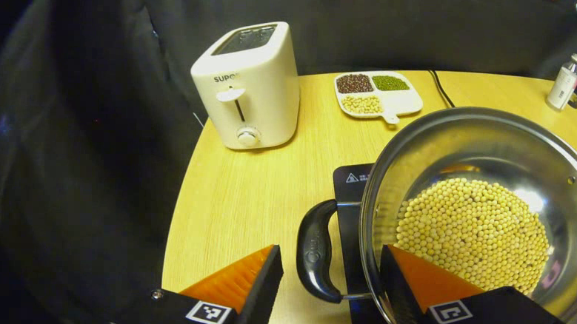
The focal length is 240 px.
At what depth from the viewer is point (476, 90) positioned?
37.2cm

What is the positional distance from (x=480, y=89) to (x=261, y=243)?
1.799 feet

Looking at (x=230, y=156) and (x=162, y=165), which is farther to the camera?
(x=162, y=165)

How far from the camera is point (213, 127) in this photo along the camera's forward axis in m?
0.429

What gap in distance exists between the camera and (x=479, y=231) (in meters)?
0.158

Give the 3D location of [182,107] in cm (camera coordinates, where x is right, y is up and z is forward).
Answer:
(-26.4, 14.5, 52.6)

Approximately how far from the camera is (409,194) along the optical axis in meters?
0.196

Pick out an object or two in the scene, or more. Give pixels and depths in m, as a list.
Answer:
- pot [484,214]: 0.166 m
- toaster [248,85]: 0.270 m
- table [240,207]: 0.302 m
- tray [378,93]: 0.386 m
- cooktop [352,177]: 0.239 m

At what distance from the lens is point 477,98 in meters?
0.356

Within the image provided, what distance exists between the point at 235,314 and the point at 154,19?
1.830 ft

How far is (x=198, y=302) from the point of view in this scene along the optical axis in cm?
7.8

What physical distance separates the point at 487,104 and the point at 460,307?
481 millimetres

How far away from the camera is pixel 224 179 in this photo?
0.338m

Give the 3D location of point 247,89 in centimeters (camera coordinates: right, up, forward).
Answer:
(-5.3, 10.0, 27.5)

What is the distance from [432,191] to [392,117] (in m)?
0.186

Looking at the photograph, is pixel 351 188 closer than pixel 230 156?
Yes

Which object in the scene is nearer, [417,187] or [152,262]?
[417,187]

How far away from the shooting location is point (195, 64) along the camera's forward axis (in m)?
0.268
